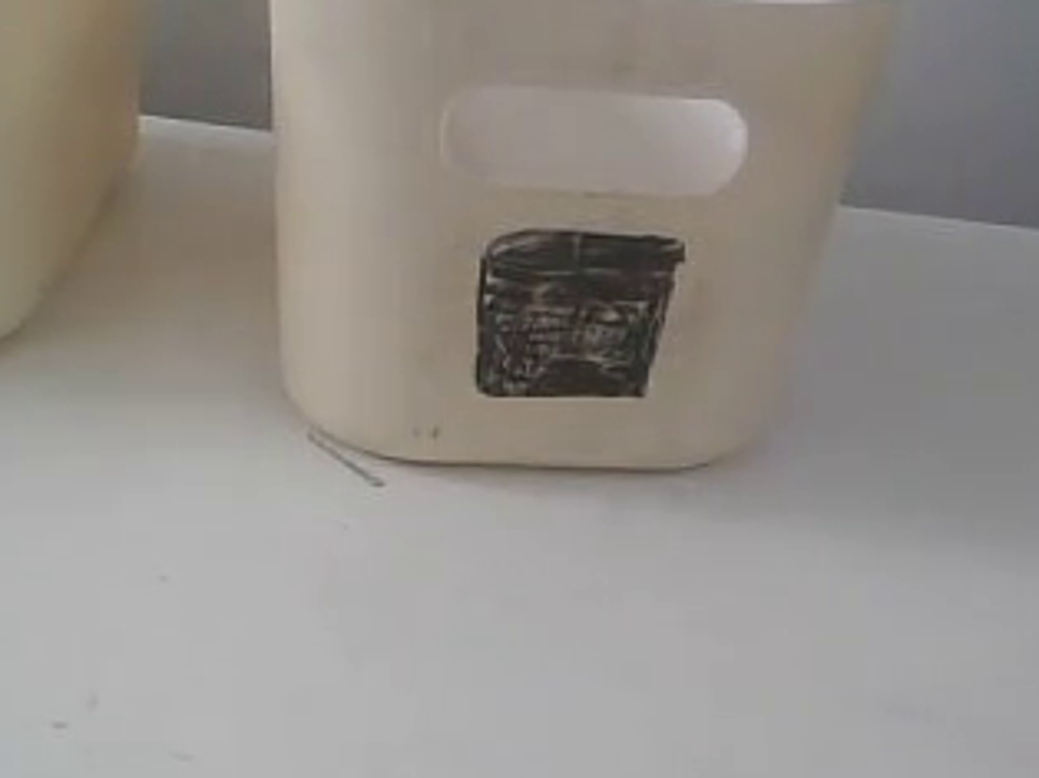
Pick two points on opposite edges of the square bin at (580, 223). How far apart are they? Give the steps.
Actual size ≈ 15.9 cm
Edge pixels: (276, 182), (842, 182)
Size in pixels = 842 − 276 = 566 px
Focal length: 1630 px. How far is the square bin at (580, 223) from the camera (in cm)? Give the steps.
Distance = focal length × actual size ÷ size in pixels = 1630 × 15.9 ÷ 566 = 45.8 cm
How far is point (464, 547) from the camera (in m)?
0.472
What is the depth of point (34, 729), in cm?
39.8
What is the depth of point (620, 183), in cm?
44.5
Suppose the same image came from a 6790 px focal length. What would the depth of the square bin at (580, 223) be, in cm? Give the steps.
Distance = focal length × actual size ÷ size in pixels = 6790 × 15.9 ÷ 566 = 190.7 cm
